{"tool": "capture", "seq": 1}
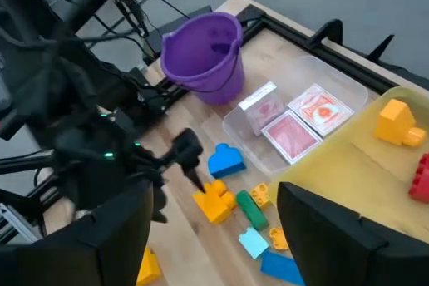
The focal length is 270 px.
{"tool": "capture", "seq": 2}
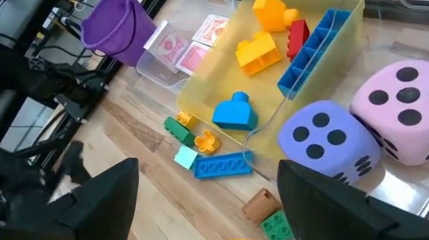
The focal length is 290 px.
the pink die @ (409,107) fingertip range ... 10 inches
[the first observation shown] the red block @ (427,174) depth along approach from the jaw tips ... 9 inches
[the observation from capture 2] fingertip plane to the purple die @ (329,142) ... 7 inches
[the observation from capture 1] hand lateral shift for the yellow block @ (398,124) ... Right: 11 inches
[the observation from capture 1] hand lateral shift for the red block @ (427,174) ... Right: 12 inches
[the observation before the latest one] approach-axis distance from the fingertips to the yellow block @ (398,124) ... 11 inches
